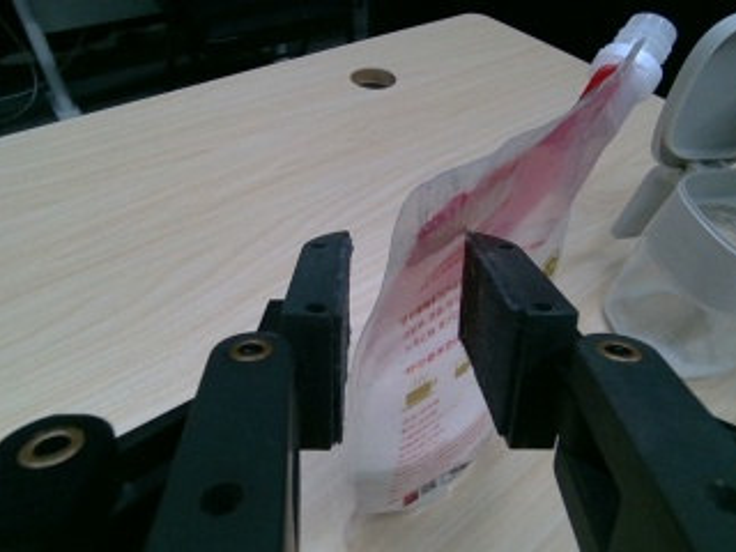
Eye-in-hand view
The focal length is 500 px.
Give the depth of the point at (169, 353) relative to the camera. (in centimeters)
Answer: 29.0
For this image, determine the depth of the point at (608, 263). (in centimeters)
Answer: 36.3
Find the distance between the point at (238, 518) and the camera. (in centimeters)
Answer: 4.8
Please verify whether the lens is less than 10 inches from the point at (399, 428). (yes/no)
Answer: Yes
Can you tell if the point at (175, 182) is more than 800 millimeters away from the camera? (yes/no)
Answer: No
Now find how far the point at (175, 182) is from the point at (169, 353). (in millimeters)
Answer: 162
